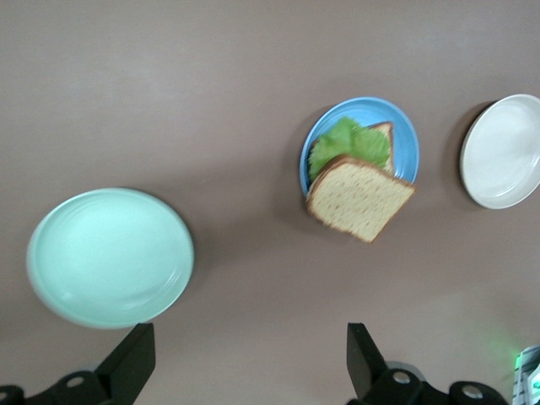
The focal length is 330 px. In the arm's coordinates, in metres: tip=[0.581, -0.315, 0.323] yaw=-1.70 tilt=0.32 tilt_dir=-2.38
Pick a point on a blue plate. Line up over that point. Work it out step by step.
Blue plate: at (110, 257)
Where the gripper would land: (208, 187)
Error right in the image ≈ -0.143 m
Error up in the image ≈ -0.087 m
Image right, in the arm's axes = (cos(yaw), sin(yaw)) = (cos(-1.70), sin(-1.70)) = (-0.129, -0.992)
Image up, in the arm's axes = (-sin(yaw), cos(yaw)) = (0.992, -0.129)
Move = error right × image right + error up × image up = -0.143 × (-0.129, -0.992) + (-0.087) × (0.992, -0.129) = (-0.068, 0.153) m
Goal = tip + move = (0.581, -0.315) + (-0.068, 0.153) = (0.513, -0.162) m
Distance to move = √((-0.068)² + 0.153²) = 0.167 m
Lined up before moving (within 0.02 m)? 0.167 ≥ 0.02, so no
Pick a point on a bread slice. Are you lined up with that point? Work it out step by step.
Bread slice: at (355, 197)
Where the gripper would land: (208, 187)
Error right in the image ≈ 0.202 m
Error up in the image ≈ -0.018 m
Image right, in the arm's axes = (cos(yaw), sin(yaw)) = (cos(-1.70), sin(-1.70)) = (-0.129, -0.992)
Image up, in the arm's axes = (-sin(yaw), cos(yaw)) = (0.992, -0.129)
Move = error right × image right + error up × image up = 0.202 × (-0.129, -0.992) + (-0.018) × (0.992, -0.129) = (-0.044, -0.198) m
Goal = tip + move = (0.581, -0.315) + (-0.044, -0.198) = (0.537, -0.513) m
Distance to move = √((-0.044)² + (-0.198)²) = 0.203 m
Lined up (within 0.02 m)? 0.203 ≥ 0.02, so no
